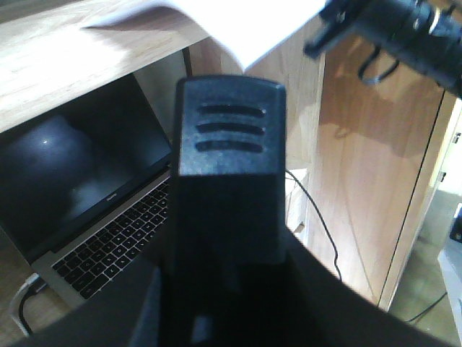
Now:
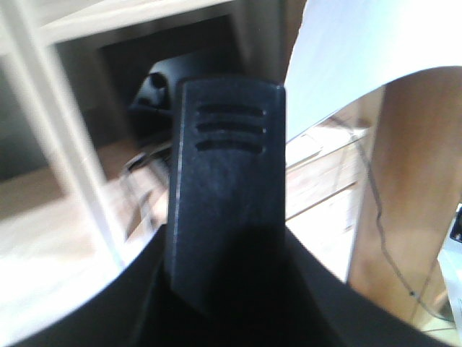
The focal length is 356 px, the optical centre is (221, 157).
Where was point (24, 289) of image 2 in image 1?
out of view
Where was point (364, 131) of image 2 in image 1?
[304, 170]
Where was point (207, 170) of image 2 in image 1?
moved
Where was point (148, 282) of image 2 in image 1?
on the gripper
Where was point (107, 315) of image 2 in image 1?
on the gripper
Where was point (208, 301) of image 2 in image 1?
moved
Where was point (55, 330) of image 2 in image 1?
on the gripper
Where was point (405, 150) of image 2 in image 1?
[338, 175]
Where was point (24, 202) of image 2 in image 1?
out of view
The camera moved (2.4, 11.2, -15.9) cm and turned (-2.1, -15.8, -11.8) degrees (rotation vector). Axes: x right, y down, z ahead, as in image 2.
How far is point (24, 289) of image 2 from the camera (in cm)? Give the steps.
Match in image 1: out of view, so can't triangulate
Estimated depth ≈ 51.0 cm
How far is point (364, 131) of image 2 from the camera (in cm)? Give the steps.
Match in image 1: (304, 170)
Lens distortion: small
Corrected for the turn = (304, 170) rotated by (2.1, 15.8, 11.8) degrees = (413, 187)
Parallax in y = 187 − 131 = 56 px
Pixels from centre = 187 − 157 = 30 px
Depth = (focal length × move down − pixels from centre × move ahead) ÷ parallax = (356 × 11.2 − 30 × (-15.9)) ÷ 56 = (3987.2 − (-477)) ÷ 56 = 4464.2 ÷ 56 = 79.7 cm
